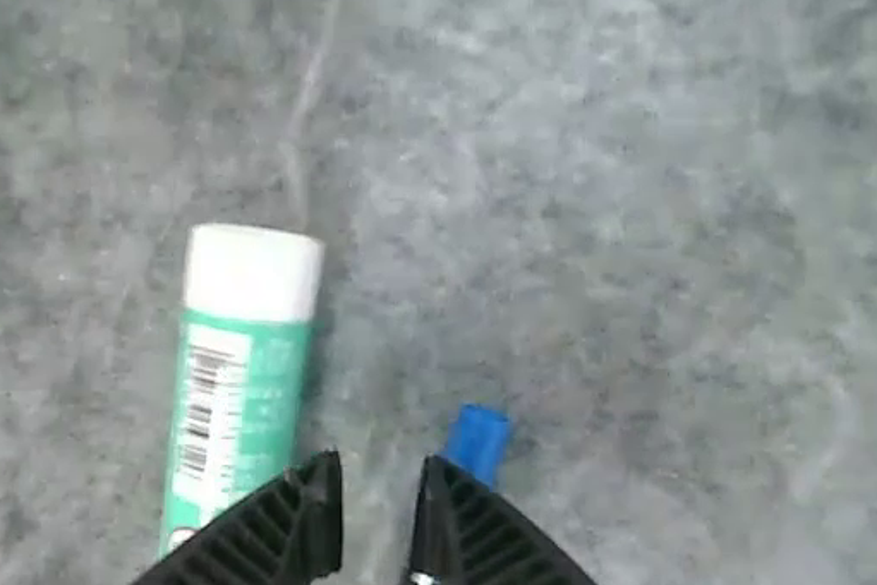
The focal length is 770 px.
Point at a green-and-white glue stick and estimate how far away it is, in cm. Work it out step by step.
Location: (239, 390)
Endpoints: (176, 389), (301, 400)
Span in pixels = sqrt((301 - 176)^2 + (400 - 389)^2) = 125 px
Actual span: about 2.0 cm
Depth = focal length * actual span / span in pixels = 770 * 2.0 / 125 = 12.3 cm
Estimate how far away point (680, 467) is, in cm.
13.7
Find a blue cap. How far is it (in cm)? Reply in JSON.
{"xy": [477, 440], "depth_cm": 13.0}
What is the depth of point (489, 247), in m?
0.133
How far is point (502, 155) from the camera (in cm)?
13.0
